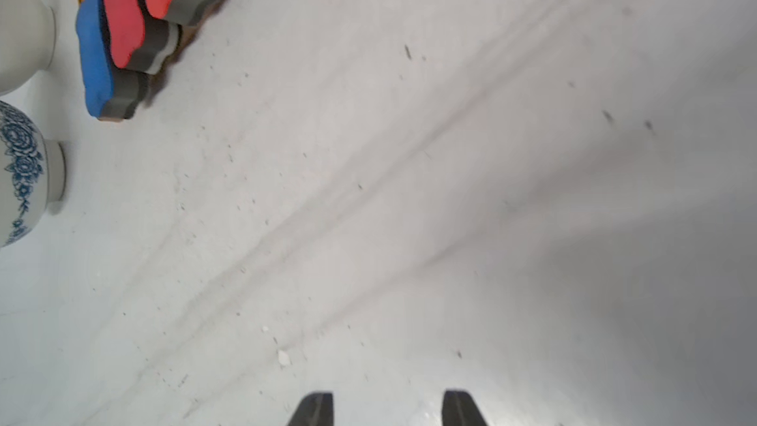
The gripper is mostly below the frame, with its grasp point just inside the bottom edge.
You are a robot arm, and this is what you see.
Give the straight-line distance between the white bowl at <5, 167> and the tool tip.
About 343 mm straight-line.
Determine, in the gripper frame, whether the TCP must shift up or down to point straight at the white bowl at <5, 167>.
Go down.
